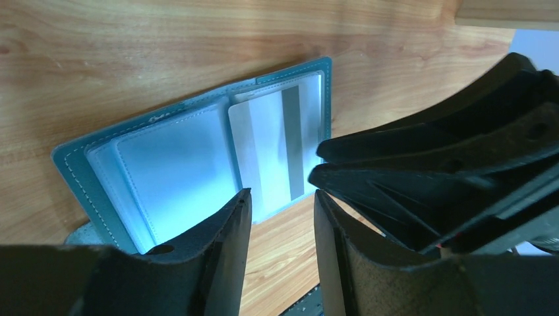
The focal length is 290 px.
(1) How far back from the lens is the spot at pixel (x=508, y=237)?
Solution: approximately 0.14 metres
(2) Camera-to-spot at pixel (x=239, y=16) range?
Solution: approximately 0.15 metres
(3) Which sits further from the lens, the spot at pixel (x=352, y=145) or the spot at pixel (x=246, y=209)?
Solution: the spot at pixel (x=352, y=145)
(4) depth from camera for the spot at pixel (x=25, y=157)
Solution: approximately 0.11 metres
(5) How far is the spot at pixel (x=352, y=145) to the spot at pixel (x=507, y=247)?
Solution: approximately 0.10 metres
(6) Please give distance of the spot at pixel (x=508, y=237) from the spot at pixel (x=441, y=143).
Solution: approximately 0.06 metres
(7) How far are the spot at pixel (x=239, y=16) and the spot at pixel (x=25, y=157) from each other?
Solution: approximately 0.11 metres
